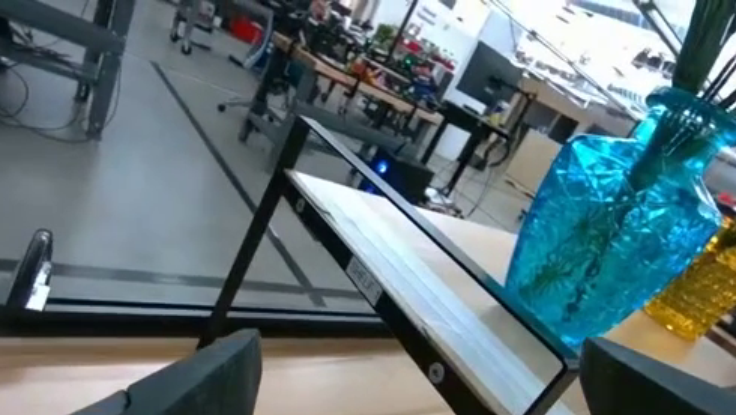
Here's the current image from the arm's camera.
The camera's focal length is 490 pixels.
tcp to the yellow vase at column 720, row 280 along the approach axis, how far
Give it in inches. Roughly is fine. Roughly 11 in
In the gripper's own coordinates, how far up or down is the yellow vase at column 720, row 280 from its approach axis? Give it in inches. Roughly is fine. 3 in down
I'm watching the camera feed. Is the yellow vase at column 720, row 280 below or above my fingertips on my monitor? Above
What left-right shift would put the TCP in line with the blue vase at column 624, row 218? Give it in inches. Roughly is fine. 4 in to the right
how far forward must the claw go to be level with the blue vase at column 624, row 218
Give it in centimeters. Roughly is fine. Roughly 12 cm
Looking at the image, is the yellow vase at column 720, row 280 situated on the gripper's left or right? Right
